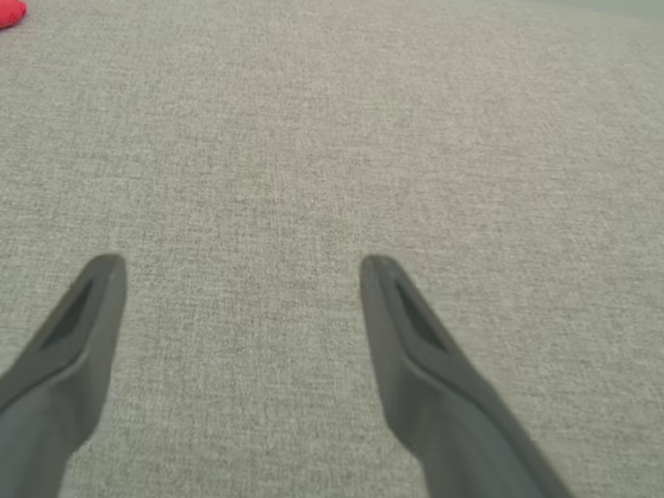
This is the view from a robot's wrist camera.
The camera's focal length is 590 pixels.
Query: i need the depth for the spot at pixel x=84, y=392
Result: 0.077m.
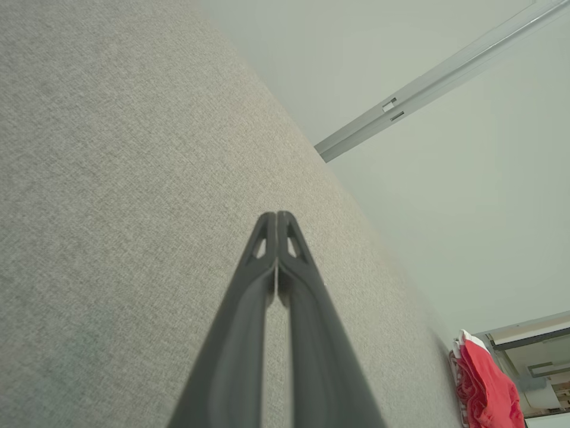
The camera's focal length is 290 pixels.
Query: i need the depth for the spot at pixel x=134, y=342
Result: 0.145m.
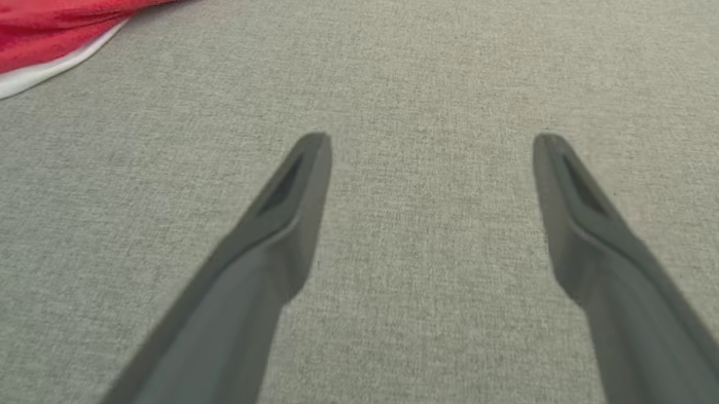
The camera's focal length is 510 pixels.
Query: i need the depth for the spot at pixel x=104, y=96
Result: 0.255m.
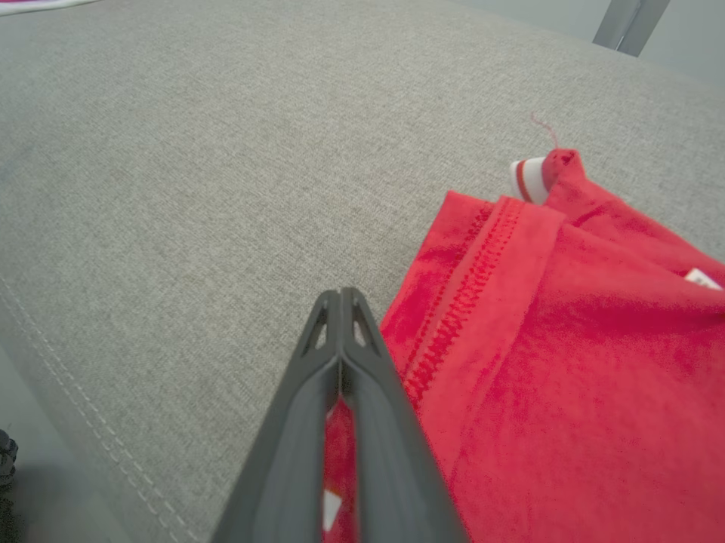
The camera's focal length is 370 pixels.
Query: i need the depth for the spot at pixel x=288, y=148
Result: 0.196m.
